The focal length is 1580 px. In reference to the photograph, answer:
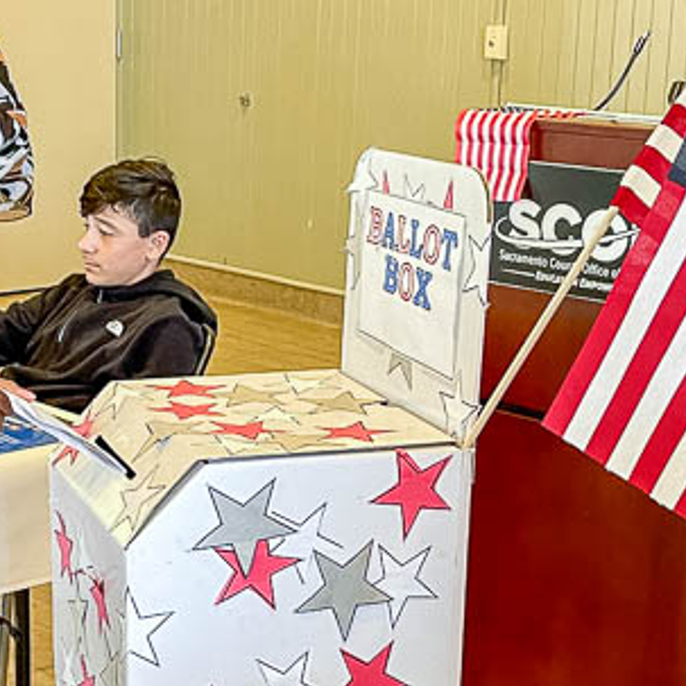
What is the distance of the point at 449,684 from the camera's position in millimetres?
1629

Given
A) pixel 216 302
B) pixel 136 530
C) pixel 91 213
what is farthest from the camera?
pixel 216 302

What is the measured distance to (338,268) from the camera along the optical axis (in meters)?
6.81

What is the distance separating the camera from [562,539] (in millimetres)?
2745

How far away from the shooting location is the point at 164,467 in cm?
149

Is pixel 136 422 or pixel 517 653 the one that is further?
pixel 517 653

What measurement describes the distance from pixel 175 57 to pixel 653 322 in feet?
20.3

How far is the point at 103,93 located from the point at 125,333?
5.39 metres

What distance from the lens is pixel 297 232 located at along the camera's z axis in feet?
23.3

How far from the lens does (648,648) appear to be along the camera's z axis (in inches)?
105

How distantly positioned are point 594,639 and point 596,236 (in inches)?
51.5

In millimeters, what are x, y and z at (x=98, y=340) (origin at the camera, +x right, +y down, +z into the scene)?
(-411, -4, 2638)

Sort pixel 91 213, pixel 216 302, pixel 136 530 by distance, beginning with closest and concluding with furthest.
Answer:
pixel 136 530 → pixel 91 213 → pixel 216 302

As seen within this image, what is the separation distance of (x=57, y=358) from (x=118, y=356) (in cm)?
15

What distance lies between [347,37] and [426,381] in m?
5.26

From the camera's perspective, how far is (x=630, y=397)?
1.66 m

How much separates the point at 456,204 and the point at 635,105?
4.30 metres

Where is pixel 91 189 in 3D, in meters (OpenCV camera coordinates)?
(-0.42, -0.26, 2.64)

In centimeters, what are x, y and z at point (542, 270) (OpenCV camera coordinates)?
(33, -12, 270)

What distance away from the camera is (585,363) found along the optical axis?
65.2 inches

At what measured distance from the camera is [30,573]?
239 centimetres

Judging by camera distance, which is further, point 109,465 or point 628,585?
point 628,585

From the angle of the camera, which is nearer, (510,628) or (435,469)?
(435,469)
